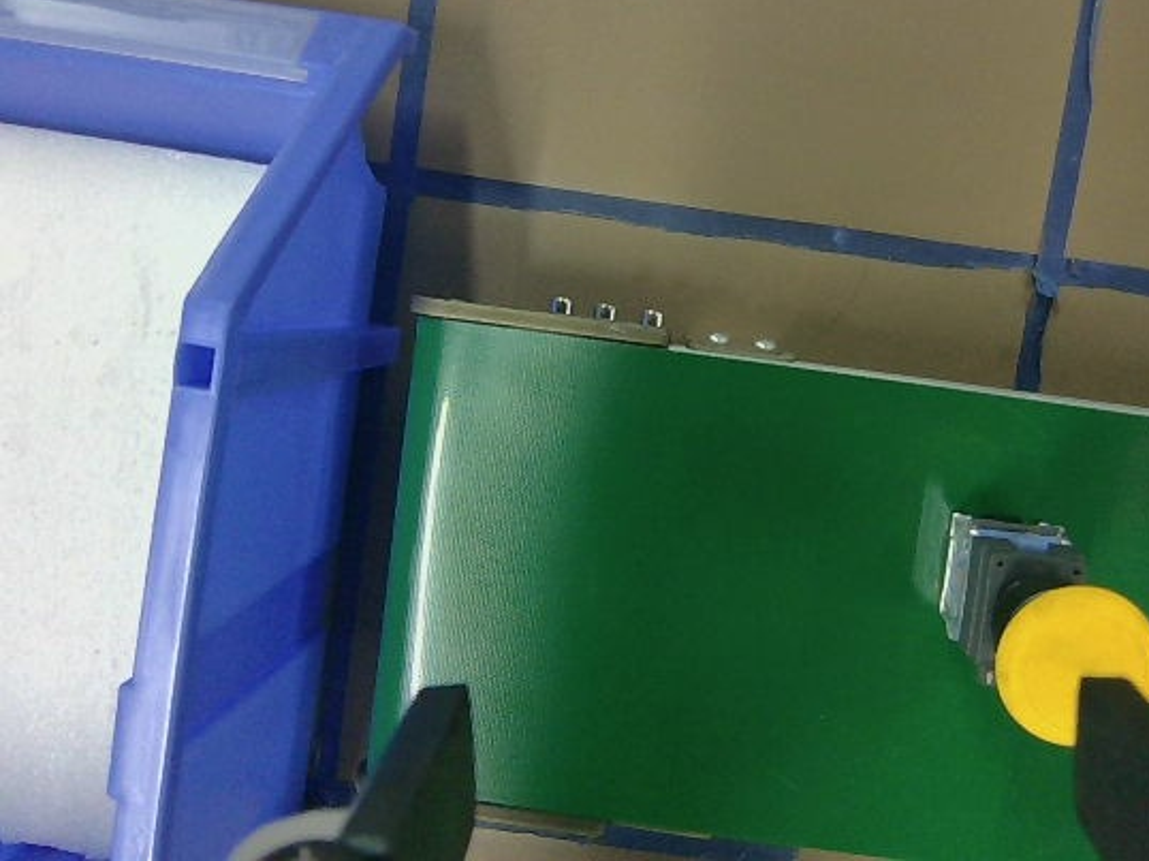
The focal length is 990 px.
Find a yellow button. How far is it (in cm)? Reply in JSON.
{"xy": [1071, 635], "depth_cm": 23.8}
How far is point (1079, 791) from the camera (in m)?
0.145
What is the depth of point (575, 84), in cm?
36.8
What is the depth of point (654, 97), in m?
0.368
